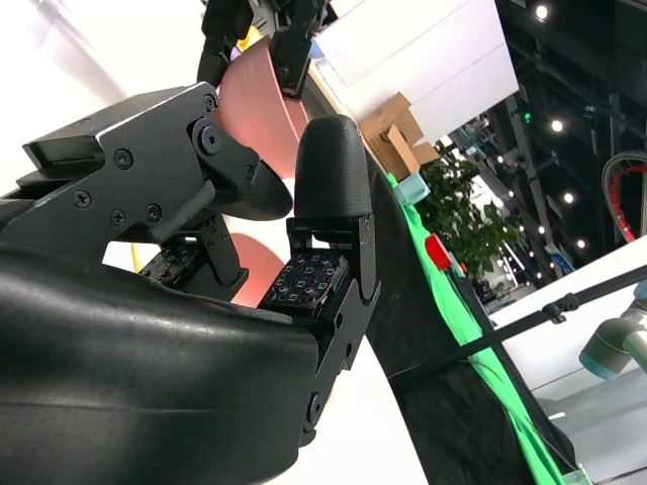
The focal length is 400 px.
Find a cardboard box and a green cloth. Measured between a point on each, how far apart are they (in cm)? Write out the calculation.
Cardboard box: pixel (391, 131), depth ≈ 221.6 cm
Green cloth: pixel (459, 318), depth ≈ 93.9 cm
Offset across the image ≈ 80.6 cm
Depth offset = 221.6 − 93.9 = 127.7 cm
Total distance = √(offset across the image² + depth offset²) = √(80.6² + 127.7²) = 151.0 cm
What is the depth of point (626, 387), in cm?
131.7
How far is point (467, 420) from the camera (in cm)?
78.7
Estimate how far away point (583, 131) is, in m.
4.105
